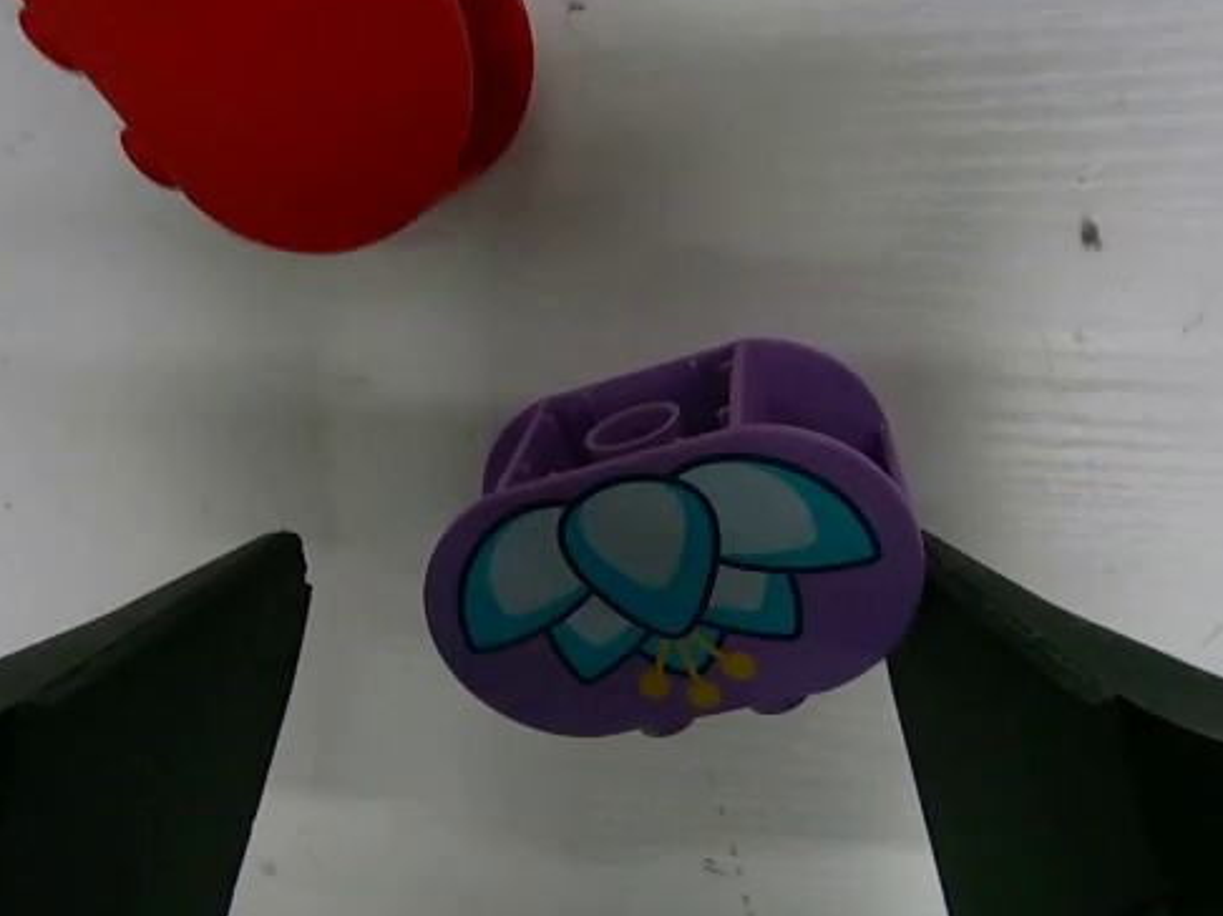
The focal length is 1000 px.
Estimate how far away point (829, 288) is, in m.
0.136
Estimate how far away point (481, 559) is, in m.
0.124
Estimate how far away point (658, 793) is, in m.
0.177
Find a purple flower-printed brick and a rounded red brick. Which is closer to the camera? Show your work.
Purple flower-printed brick: pixel (668, 590), depth ≈ 12.3 cm
Rounded red brick: pixel (245, 23), depth ≈ 10.0 cm
Depths: 10.0 < 12.3
Closer: rounded red brick
